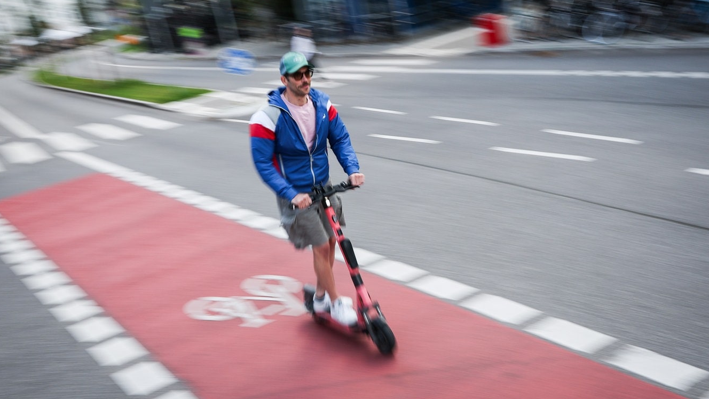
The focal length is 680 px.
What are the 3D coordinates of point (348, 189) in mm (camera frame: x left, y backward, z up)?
(38, -4547, 67)

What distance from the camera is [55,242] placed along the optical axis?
869 cm

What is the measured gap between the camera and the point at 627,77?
565 inches

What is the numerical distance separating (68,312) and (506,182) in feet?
17.5

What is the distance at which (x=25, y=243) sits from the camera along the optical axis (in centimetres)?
888

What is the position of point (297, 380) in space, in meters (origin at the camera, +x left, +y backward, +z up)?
(0.40, -4.74, -1.26)

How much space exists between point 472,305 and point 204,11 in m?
42.4

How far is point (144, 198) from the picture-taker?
33.8 ft

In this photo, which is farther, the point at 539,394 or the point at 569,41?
the point at 569,41

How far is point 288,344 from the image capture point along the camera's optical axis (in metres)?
5.26

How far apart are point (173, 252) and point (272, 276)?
1655mm

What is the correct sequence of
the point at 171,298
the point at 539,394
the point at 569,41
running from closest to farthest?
the point at 539,394 → the point at 171,298 → the point at 569,41

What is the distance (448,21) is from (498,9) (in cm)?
242

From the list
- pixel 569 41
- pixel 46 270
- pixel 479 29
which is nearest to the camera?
pixel 46 270

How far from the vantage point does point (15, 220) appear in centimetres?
1008

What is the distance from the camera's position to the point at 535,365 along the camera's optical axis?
4531 mm

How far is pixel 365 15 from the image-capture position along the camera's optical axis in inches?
1181

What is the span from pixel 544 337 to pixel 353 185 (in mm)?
1751

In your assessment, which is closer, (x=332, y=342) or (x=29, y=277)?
(x=332, y=342)

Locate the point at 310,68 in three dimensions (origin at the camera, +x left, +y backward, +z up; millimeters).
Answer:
(284, -4461, 853)

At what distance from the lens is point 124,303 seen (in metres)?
6.46

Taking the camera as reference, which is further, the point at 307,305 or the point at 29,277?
the point at 29,277

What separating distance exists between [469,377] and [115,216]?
6.64 meters
